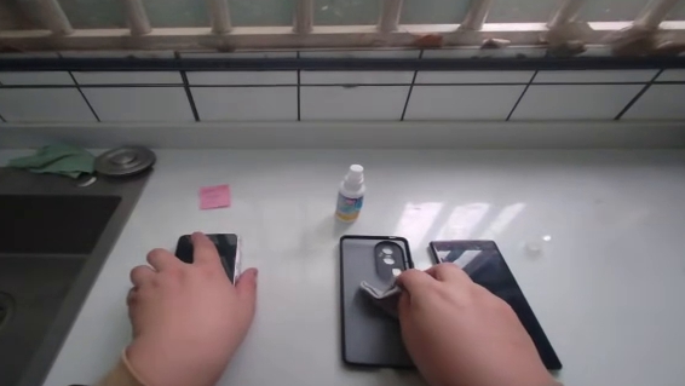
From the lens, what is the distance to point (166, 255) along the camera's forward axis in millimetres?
363

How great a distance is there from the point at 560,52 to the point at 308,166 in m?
0.36

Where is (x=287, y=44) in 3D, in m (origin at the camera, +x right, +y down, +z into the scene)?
(-0.067, -0.243, 0.449)

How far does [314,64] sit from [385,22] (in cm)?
10.4

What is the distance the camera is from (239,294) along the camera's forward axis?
0.36m

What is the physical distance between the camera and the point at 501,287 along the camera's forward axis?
0.44 metres

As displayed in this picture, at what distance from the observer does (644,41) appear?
0.48 m

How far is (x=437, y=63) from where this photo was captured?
0.49m

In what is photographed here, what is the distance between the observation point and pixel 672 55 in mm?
506

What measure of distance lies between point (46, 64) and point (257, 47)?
0.920 ft

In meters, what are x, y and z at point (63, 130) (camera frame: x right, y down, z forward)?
(-0.428, -0.126, 0.533)

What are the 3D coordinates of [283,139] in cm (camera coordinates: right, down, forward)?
(-8.8, -10.8, 56.7)

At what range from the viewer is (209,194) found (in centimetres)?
51.2

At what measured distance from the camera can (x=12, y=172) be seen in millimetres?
510

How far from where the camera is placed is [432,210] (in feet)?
1.70
